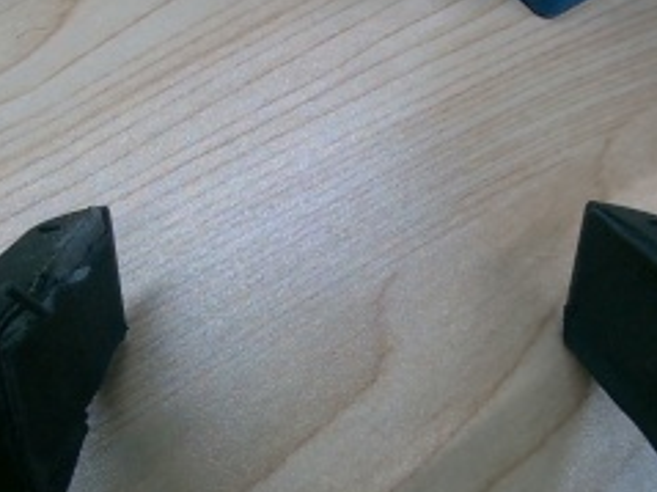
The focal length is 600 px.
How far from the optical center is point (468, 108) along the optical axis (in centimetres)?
12.3

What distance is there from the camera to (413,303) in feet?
0.341

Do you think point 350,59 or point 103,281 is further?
point 350,59

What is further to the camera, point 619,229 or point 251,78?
point 251,78

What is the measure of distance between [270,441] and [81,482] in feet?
0.097

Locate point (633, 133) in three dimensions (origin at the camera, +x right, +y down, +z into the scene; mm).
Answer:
(61, -23, 122)

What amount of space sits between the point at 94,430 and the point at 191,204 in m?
0.043

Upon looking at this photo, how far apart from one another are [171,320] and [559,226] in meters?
0.072

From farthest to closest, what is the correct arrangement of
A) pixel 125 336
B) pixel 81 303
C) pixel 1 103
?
pixel 1 103 → pixel 125 336 → pixel 81 303

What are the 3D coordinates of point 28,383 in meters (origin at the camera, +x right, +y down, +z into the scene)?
(-0.033, 0.015, 0.064)

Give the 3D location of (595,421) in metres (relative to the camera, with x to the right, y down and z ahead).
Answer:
(0.043, 0.028, 0.096)

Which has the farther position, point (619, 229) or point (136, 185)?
point (136, 185)

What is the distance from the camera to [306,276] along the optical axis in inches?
4.15

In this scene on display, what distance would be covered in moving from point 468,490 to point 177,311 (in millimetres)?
55

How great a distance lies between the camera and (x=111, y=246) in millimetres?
89

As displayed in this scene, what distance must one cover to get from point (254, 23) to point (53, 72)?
4.4 centimetres

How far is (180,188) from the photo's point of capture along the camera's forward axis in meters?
0.112

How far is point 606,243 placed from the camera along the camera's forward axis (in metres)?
0.084

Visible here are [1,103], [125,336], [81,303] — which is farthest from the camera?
[1,103]

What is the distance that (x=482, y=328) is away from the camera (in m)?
0.103

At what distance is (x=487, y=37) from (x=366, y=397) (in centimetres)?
8.4

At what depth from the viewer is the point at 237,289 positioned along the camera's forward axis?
4.09 inches

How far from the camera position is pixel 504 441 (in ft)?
0.310
